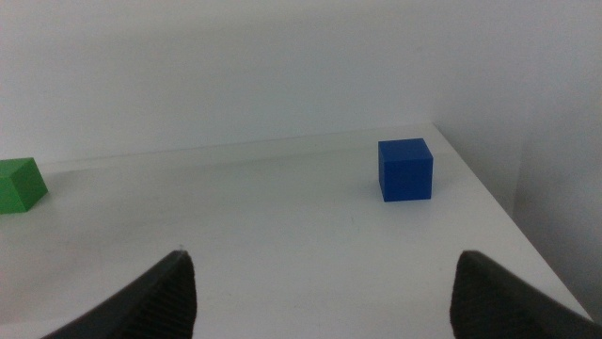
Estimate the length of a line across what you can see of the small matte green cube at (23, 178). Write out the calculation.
Actual size ≈ 6.7 cm
Edge pixels: (23, 158), (23, 211)
Size in the image = 211 - 158 = 53 px
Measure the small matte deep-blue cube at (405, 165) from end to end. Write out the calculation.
Actual size ≈ 6.7 cm
Edge pixels: (405, 140), (407, 200)
Size in the image = √((407 - 405)² + (200 - 140)²) = 60 px
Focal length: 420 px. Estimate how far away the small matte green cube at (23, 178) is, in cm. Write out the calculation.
Distance = focal length · actual size / size in the image = 420 · 6.7 / 53 = 53.1 cm
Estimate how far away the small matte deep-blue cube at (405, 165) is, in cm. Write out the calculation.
Distance = focal length · actual size / size in the image = 420 · 6.7 / 60 = 46.9 cm
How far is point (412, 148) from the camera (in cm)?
46.0
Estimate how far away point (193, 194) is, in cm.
52.9
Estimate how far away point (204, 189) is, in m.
0.536
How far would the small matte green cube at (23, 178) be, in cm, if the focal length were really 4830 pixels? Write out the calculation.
Distance = focal length · actual size / size in the image = 4830 · 6.7 / 53 = 610.6 cm
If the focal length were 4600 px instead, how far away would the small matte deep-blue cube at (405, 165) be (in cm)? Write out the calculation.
Distance = focal length · actual size / size in the image = 4600 · 6.7 / 60 = 513.7 cm
